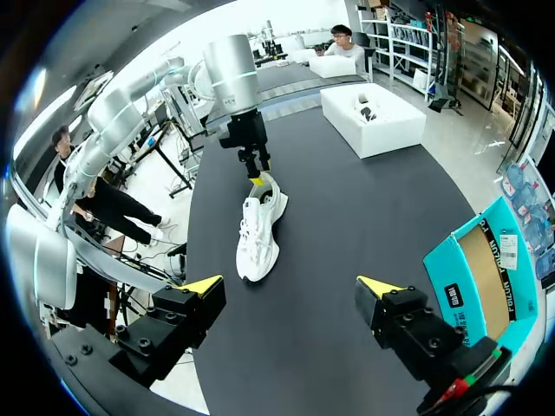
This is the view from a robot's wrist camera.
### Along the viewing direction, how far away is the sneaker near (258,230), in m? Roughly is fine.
0.43 m

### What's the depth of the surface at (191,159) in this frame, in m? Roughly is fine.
1.88 m

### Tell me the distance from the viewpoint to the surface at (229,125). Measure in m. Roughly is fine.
0.36 m

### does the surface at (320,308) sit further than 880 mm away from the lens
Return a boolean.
false

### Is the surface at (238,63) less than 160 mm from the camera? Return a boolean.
false

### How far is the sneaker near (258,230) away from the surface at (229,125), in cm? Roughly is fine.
26 cm

